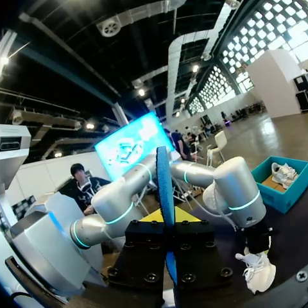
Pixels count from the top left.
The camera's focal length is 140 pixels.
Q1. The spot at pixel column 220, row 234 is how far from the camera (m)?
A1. 0.582 m

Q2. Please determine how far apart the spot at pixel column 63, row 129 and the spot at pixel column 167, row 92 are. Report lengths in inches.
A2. 231.2 in

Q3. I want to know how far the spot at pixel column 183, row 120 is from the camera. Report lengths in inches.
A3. 288.3 in

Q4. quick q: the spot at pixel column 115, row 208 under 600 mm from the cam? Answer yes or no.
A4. Yes

